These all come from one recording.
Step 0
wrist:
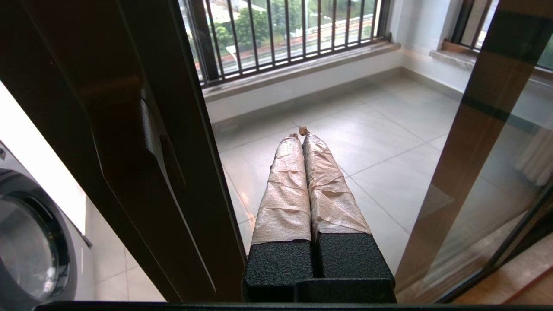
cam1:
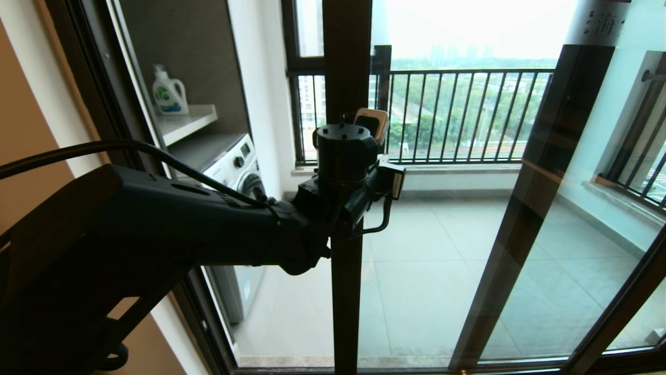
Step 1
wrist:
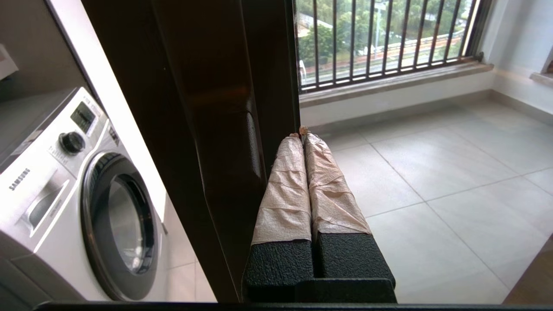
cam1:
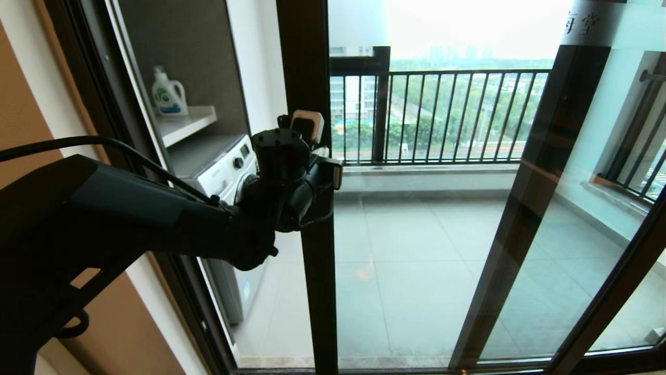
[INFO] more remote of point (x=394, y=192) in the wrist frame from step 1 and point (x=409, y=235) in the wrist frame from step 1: point (x=394, y=192) in the wrist frame from step 1
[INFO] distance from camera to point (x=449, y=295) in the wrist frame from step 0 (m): 0.98
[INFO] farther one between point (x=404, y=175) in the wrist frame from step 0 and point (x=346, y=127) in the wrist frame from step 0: point (x=346, y=127) in the wrist frame from step 0
